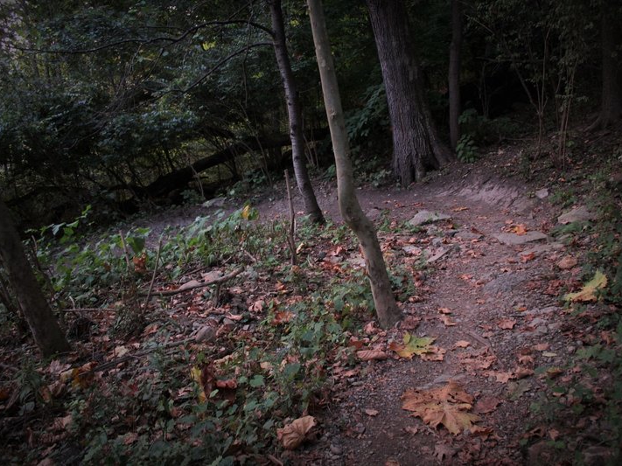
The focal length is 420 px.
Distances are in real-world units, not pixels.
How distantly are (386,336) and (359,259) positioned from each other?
2073 millimetres

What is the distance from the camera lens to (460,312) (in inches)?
157

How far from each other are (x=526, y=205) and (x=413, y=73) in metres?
4.28

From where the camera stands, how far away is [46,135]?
11.3m

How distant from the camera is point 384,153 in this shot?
1142cm

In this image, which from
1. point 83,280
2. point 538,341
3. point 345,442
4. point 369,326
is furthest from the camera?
point 83,280

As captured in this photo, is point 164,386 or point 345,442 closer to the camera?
point 345,442

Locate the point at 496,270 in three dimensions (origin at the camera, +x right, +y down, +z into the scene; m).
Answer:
(2.05, 0.42, 4.61)

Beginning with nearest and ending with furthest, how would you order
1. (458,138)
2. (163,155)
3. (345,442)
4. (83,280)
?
(345,442) → (83,280) → (458,138) → (163,155)

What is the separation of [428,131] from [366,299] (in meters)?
6.28

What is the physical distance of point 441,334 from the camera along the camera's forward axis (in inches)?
146

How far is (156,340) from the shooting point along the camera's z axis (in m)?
4.21

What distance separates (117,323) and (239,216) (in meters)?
2.67

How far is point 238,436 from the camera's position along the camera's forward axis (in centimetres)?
263

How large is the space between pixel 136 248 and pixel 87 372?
7.14 feet

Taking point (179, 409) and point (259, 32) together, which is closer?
point (179, 409)

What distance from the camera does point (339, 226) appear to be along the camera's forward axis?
7256mm

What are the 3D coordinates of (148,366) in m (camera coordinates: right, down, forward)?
(-1.43, 1.17, 3.70)

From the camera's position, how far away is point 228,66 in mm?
10310

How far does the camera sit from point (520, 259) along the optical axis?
15.4 ft

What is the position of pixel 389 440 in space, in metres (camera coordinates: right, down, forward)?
(0.50, 1.30, 2.63)

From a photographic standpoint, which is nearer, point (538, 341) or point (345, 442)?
point (345, 442)

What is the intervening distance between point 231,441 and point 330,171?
929 centimetres
